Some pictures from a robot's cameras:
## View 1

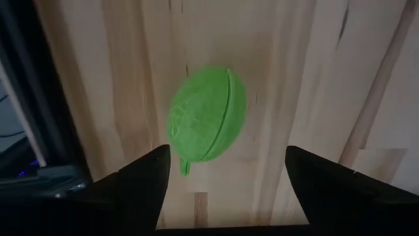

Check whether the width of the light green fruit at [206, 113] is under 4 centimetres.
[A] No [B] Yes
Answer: A
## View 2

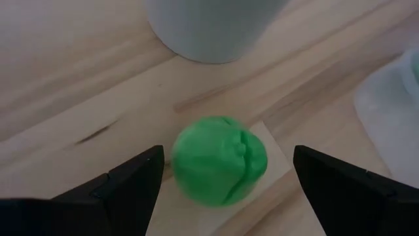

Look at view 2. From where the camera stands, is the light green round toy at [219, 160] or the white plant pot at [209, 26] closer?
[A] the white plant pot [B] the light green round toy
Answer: B
